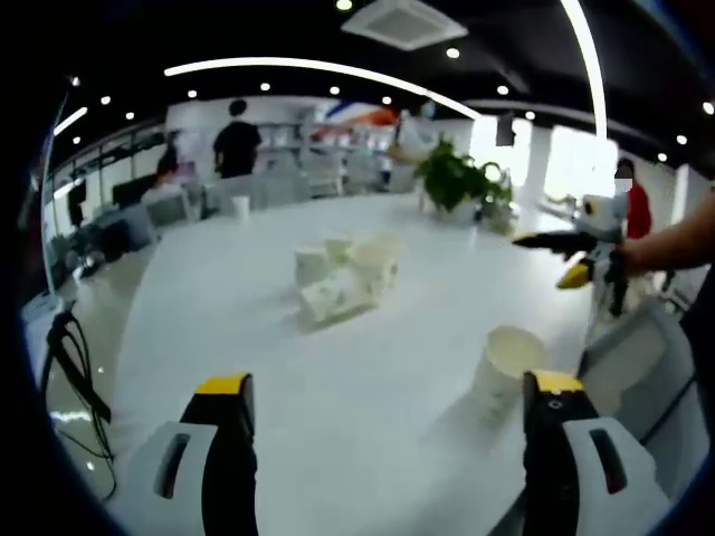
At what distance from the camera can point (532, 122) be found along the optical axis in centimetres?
360.6

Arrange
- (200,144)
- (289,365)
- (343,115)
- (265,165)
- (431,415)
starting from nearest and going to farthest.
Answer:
(431,415)
(289,365)
(200,144)
(265,165)
(343,115)

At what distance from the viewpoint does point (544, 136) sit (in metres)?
3.54

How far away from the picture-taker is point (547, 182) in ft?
12.51

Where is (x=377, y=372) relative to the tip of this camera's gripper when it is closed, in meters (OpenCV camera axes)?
(-0.003, 0.066, 0.141)

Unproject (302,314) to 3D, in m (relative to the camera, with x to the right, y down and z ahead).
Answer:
(-0.123, 0.062, 0.350)

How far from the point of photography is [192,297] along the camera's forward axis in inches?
13.70

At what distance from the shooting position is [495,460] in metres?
0.16

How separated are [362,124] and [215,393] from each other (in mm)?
6041

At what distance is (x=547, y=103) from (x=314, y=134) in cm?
484.8

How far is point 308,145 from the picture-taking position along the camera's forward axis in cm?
444.0

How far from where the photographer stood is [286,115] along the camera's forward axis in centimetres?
388.8

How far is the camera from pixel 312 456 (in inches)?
6.45

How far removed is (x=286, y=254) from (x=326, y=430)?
0.44 m

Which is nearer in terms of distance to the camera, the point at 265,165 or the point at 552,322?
the point at 552,322

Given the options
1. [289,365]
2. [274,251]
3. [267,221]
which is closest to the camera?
[289,365]

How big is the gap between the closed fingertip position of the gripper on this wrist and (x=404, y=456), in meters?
0.13

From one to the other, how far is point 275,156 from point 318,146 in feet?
3.28

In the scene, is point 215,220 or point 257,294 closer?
point 257,294

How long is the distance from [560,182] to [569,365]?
16.896 ft

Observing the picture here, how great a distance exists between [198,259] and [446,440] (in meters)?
0.65

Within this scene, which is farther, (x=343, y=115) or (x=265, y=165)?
(x=343, y=115)

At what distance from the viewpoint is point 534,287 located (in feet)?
1.56

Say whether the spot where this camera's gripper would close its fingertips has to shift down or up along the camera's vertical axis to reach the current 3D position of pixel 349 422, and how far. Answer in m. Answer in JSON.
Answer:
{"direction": "down", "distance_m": 0.097}

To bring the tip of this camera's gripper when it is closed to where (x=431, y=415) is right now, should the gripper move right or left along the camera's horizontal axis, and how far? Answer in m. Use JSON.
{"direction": "right", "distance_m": 0.055}

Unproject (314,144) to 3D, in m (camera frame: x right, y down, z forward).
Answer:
(-1.466, -2.822, 4.498)

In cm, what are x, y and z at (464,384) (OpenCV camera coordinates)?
(9.8, 13.1, 25.0)
